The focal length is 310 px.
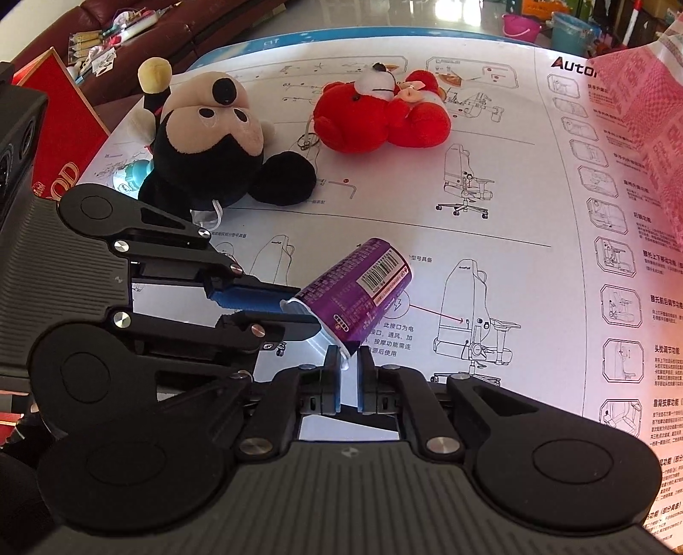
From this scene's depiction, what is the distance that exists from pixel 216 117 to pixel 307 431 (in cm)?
21.0

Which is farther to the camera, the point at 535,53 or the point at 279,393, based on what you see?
the point at 535,53

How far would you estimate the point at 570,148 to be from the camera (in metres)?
0.232

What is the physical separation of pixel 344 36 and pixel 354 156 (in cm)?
28.8

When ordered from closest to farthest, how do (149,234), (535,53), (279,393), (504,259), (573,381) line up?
(279,393), (149,234), (573,381), (504,259), (535,53)

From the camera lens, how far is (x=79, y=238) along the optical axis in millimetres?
101

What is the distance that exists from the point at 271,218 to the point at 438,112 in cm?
14.8

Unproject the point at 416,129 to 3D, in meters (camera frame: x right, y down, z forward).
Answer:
(0.048, -0.108, 0.212)

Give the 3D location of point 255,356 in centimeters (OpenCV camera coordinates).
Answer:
(-4.1, 3.4, 13.0)

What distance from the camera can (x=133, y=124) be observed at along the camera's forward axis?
0.598 ft

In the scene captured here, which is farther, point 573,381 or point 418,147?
point 418,147

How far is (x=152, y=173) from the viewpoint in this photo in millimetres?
192

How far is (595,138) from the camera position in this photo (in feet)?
0.773

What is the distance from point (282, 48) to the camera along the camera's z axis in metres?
0.360

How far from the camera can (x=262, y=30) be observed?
5.148ft

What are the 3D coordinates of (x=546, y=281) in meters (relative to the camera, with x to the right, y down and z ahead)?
(0.132, 0.003, 0.187)

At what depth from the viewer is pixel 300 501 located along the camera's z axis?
0.131 ft

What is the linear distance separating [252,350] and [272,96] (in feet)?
1.021

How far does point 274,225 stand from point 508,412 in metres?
0.207

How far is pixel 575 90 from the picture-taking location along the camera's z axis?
264 millimetres

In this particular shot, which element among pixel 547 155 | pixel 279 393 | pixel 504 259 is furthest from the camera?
pixel 547 155

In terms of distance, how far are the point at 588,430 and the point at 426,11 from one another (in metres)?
2.295
